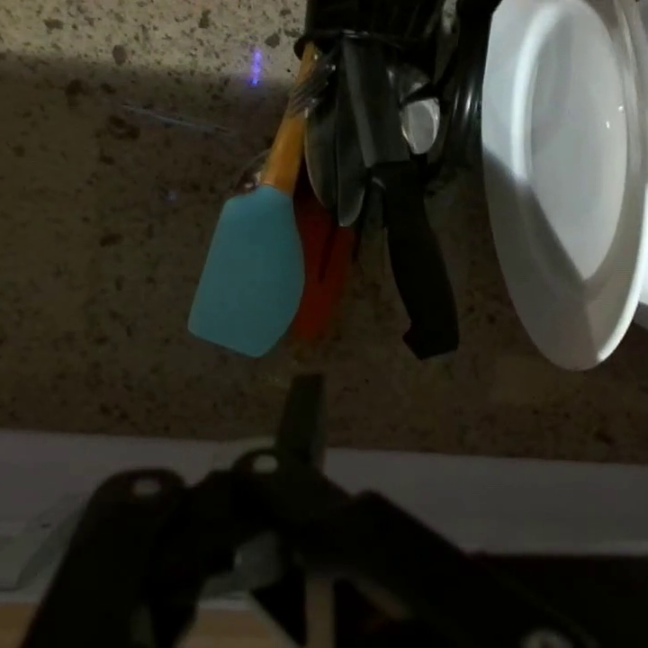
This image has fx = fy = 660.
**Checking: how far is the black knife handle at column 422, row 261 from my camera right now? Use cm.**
35.7 cm

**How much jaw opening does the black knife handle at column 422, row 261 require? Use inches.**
1.1 in

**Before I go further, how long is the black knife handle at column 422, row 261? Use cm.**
10.7 cm

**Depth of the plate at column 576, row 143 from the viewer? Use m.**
0.341 m

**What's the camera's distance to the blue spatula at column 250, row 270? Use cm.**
35.7 cm

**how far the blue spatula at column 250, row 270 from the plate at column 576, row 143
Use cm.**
18.4 cm

